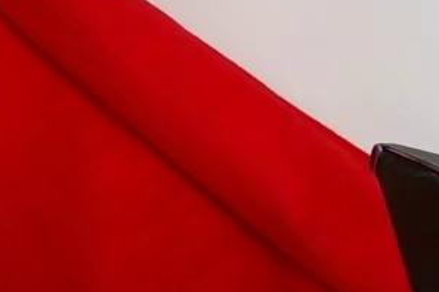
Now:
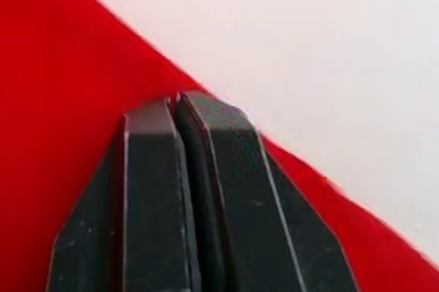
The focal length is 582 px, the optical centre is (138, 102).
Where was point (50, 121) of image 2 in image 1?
[240, 169]
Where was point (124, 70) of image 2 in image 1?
[290, 133]
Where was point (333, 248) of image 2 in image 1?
on the gripper
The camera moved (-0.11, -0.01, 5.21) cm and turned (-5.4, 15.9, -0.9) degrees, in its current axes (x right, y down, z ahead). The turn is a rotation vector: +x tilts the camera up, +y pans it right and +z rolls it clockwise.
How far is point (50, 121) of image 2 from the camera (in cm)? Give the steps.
In image 1: (240, 169)
Lens distortion: small
Corrected for the turn = (240, 169) rotated by (5.4, -15.9, 0.9) degrees = (76, 113)
Shift in x = 76 - 50 = 26 px
Pixels from centre = 76 - 138 = -62 px
Depth = (focal length * move right - pixels from centre * move ahead) / shift = (582 * (-0.11) - (-62) * 5.21) / 26 = (-64.02 - (-323.02)) / 26 = 259 / 26 = 10.0 cm
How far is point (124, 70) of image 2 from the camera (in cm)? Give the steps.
In image 1: (290, 133)
Lens distortion: small
Corrected for the turn = (290, 133) rotated by (5.4, -15.9, 0.9) degrees = (125, 79)
Shift in y = 79 - 70 = 9 px, too small to triangulate
Depth by eye ~ 10.9 cm
